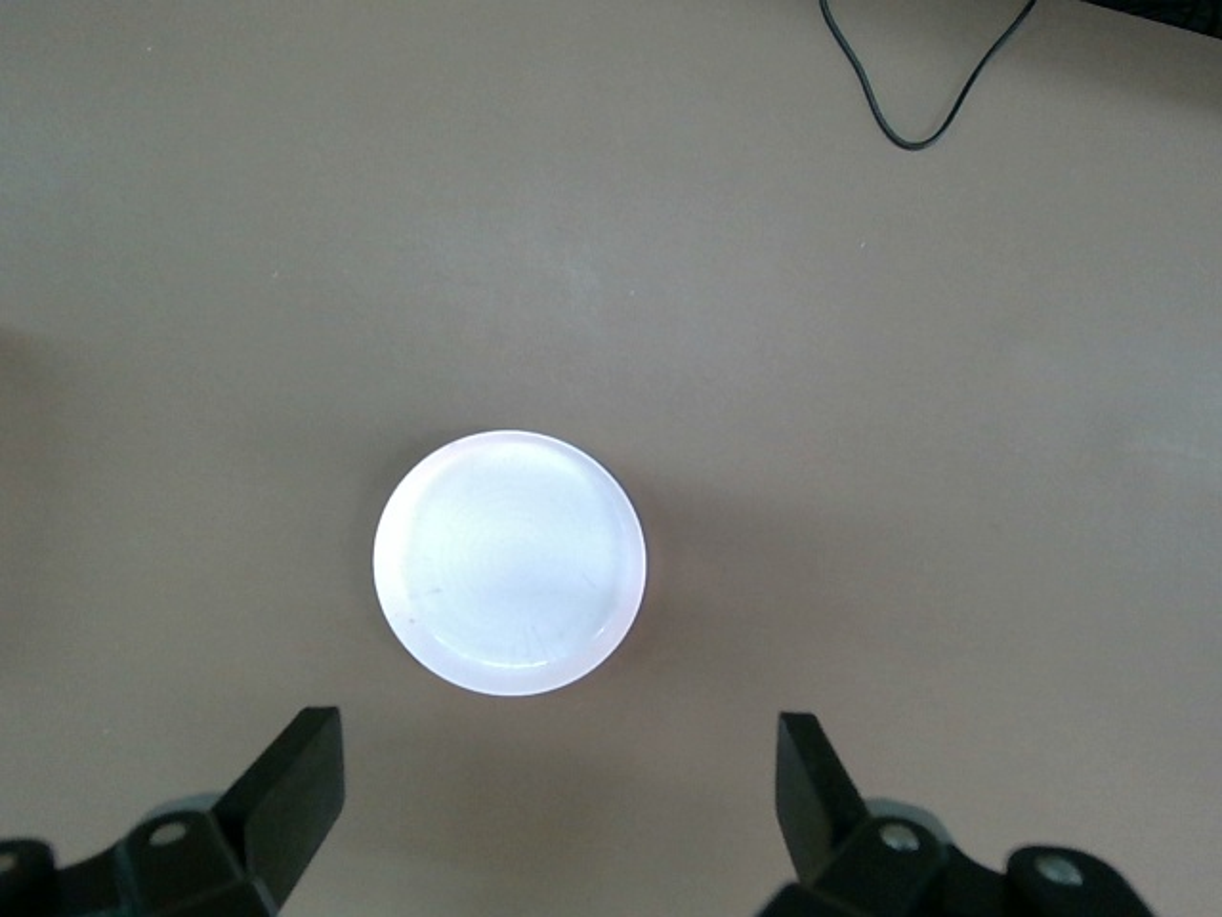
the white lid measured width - 18.4 cm.
